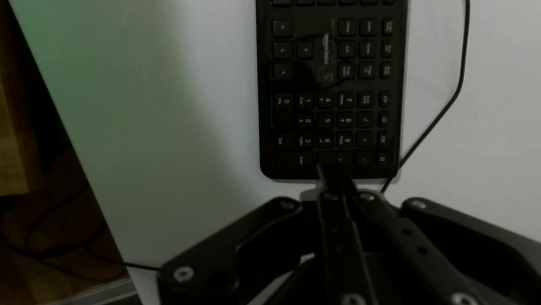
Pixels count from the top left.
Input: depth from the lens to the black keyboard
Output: approx. 0.287 m
